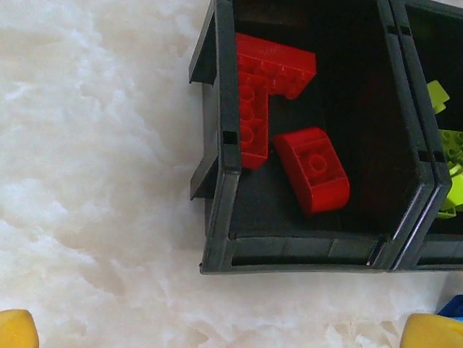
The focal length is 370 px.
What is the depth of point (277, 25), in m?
0.25
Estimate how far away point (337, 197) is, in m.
0.25
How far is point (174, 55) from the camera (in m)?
0.28
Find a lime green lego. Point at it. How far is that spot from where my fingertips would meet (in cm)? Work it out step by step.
Where the fingertips would meet: at (219, 331), depth ~ 9.4 cm
Lime green lego: at (439, 95), depth ~ 29.0 cm
Forward = object depth - fingertip depth = 29.0 - 9.4 = 19.6 cm
Right of the fingertips ~ 17.7 cm
Down from the fingertips ~ -11.5 cm
Total distance = sqrt(forward**2 + right**2 + down**2) = sqrt(19.6**2 + 17.7**2 + (-11.5)**2) = 28.8 cm
